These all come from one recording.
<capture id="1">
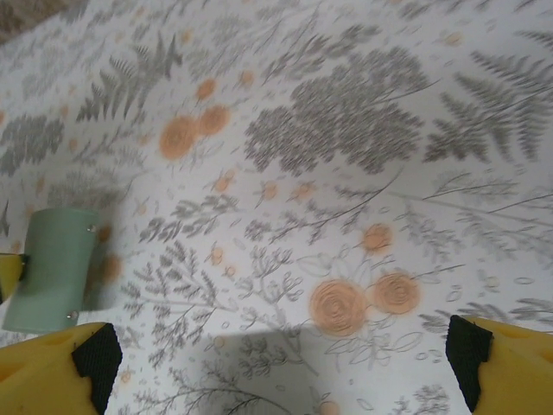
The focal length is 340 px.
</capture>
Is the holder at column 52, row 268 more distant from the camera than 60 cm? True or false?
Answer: false
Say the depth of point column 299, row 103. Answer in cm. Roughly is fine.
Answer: Point column 299, row 103 lies at roughly 29 cm from the camera.
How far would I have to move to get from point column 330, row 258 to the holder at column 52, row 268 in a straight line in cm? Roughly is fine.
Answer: The straight-line distance between point column 330, row 258 and the holder at column 52, row 268 is 23 cm.
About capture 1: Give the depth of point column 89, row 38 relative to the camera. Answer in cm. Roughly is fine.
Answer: The picture puts point column 89, row 38 at a depth of 44 cm.
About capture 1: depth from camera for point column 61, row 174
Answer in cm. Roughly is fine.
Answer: The distance from the camera to point column 61, row 174 is 39 cm.
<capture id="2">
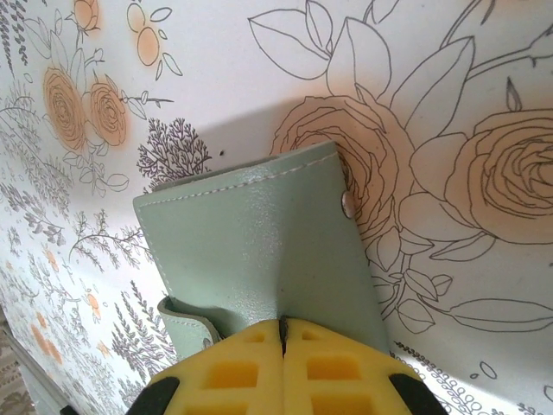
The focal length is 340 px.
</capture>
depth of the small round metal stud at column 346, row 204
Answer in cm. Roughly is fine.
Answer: The distance from the camera to the small round metal stud at column 346, row 204 is 8 cm.
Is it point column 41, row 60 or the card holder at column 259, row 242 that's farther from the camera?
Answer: Of point column 41, row 60 and the card holder at column 259, row 242, the more distant from the viewpoint is point column 41, row 60.
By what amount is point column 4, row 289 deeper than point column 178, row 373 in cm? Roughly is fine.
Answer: Behind point column 178, row 373, at a greater camera distance, sits point column 4, row 289, by 34 cm.
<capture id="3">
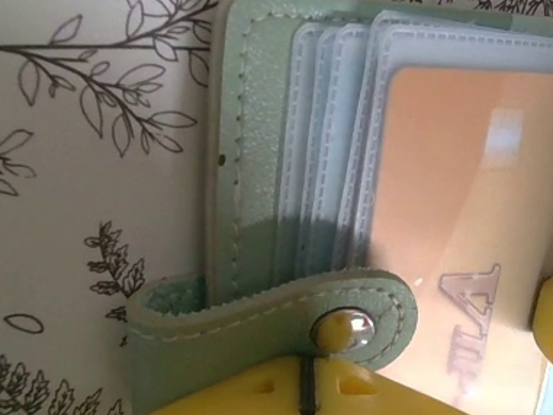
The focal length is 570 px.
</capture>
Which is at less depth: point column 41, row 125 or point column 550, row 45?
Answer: Between point column 41, row 125 and point column 550, row 45, the one that comes first in depth is point column 41, row 125.
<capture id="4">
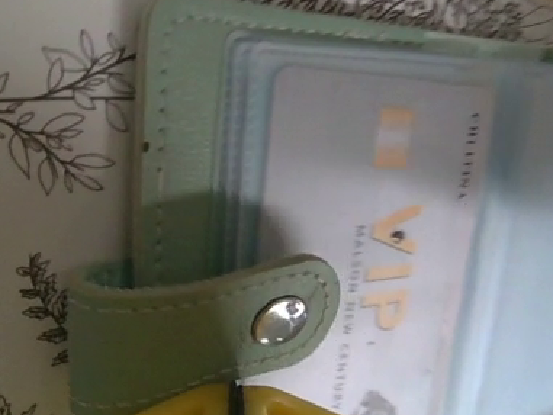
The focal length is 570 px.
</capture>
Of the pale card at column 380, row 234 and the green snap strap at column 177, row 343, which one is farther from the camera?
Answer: Measured from the camera, the farther of the green snap strap at column 177, row 343 and the pale card at column 380, row 234 is the pale card.
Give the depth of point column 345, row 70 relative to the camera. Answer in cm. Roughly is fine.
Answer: In camera coordinates, point column 345, row 70 has a depth of 10 cm.
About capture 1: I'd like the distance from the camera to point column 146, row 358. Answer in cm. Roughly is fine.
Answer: The scene depth at point column 146, row 358 is 28 cm.
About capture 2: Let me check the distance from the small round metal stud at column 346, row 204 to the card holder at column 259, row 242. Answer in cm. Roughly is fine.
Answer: Measured point to point, the small round metal stud at column 346, row 204 and the card holder at column 259, row 242 are 2 cm apart.
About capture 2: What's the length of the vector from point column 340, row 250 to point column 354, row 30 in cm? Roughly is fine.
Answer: The actual distance between point column 340, row 250 and point column 354, row 30 is close to 5 cm.
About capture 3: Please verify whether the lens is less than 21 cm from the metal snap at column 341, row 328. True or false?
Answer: true
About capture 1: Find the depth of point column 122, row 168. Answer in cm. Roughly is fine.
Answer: The camera is separated from point column 122, row 168 by 35 cm.
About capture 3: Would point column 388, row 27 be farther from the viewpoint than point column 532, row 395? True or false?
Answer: false
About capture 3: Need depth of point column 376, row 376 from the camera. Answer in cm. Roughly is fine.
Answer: Point column 376, row 376 is at a depth of 8 cm.
